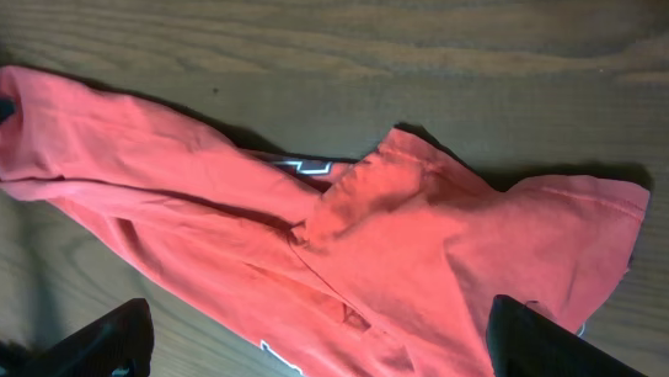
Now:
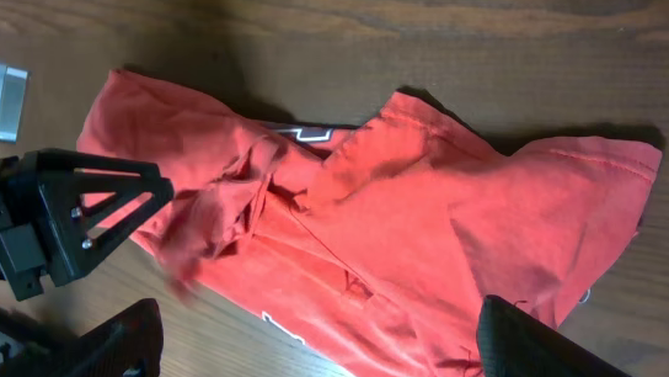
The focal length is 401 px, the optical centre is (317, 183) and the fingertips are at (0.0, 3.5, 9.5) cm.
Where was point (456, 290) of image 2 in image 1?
[453, 324]
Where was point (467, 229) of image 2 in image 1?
[463, 264]
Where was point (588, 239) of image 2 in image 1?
[580, 276]
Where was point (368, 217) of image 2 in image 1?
[366, 251]
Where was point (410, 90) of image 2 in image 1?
[406, 127]
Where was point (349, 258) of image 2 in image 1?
[347, 290]
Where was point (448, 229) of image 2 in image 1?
[444, 264]
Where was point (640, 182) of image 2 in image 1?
[629, 222]
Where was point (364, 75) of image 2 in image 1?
[359, 112]
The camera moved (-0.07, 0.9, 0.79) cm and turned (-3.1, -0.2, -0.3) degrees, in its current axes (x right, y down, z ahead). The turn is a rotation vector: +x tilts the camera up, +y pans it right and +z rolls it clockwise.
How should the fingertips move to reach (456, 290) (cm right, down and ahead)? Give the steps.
Match in image 1: (453, 324)
Lens distortion: small, but there's too little parallax to triangulate reliably
Depth ≈ 24.9 cm
Right of the camera = (x - centre x) · depth / focal length = (456 - 317) · 24.9 / 401 = 8.6 cm
Down from the camera = (y - centre y) · depth / focal length = (290 - 183) · 24.9 / 401 = 6.6 cm
From the fingertips = (right, down, depth) - fingertips = (8.6, 6.6, 24.9) - (0.0, 3.5, 9.5) = (8.6, 3.1, 15.4) cm
Would closing now pinch that exact spot? no
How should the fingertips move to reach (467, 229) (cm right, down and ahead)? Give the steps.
Match in image 1: (463, 264)
Lens distortion: small, but there's too little parallax to triangulate reliably
Depth ≈ 24.0 cm
Right of the camera = (x - centre x) · depth / focal length = (467 - 317) · 24.0 / 401 = 9.0 cm
Down from the camera = (y - centre y) · depth / focal length = (229 - 183) · 24.0 / 401 = 2.8 cm
From the fingertips = (right, down, depth) - fingertips = (9.0, 2.8, 24.0) - (0.0, 3.5, 9.5) = (9.0, -0.7, 14.5) cm
Would closing now pinch that exact spot? no
